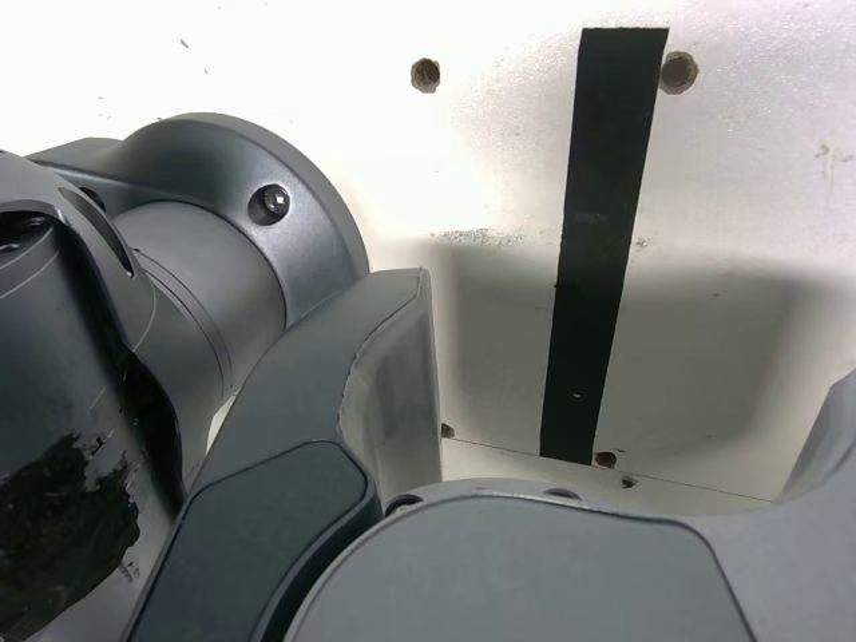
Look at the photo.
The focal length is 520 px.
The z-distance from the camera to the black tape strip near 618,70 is 0.130 m.
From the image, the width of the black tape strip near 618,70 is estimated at 0.019 m.
